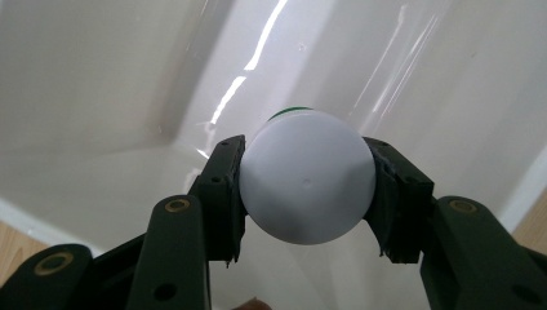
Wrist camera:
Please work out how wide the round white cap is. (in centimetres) Probably around 4.2 cm.
